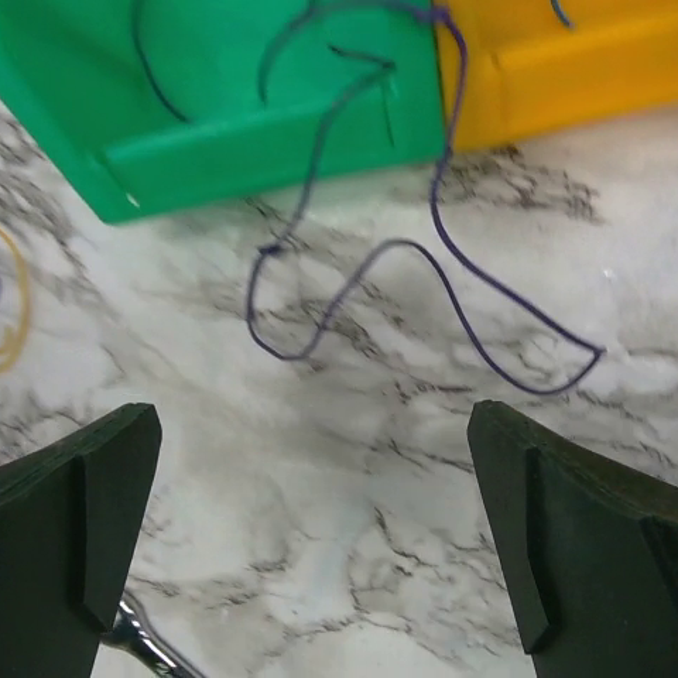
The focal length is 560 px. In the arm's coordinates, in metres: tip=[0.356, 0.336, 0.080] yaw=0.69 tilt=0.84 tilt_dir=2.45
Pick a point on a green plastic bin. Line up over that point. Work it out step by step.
Green plastic bin: at (60, 60)
Going straight down, the gripper lands at: (354, 385)
Offset right in the image ≈ -0.080 m
Offset up in the image ≈ 0.105 m
Image right, in the arm's axes = (cos(yaw), sin(yaw)) = (cos(0.69), sin(0.69)) = (0.771, 0.637)
Image up, in the arm's axes = (-sin(yaw), cos(yaw)) = (-0.637, 0.771)
Move = offset right × image right + offset up × image up = -0.080 × (0.771, 0.637) + 0.105 × (-0.637, 0.771) = (-0.129, 0.030) m
Target = tip + move = (0.356, 0.336) + (-0.129, 0.030) = (0.227, 0.366) m
Length of the move = √((-0.129)² + 0.030²) = 0.132 m
Already lined up (within 0.02 m)? 0.132 ≥ 0.02, so no
